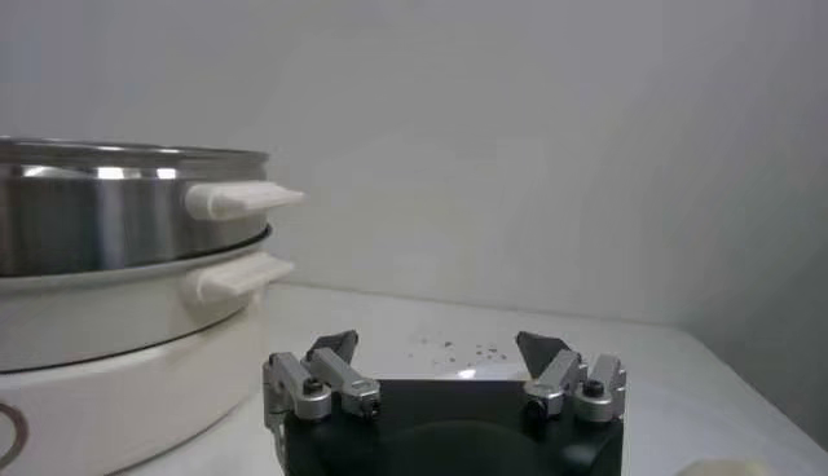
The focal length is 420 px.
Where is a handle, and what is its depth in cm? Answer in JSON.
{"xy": [223, 201], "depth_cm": 28.1}
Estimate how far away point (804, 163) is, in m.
0.559
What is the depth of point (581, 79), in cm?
58.0
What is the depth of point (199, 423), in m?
0.332
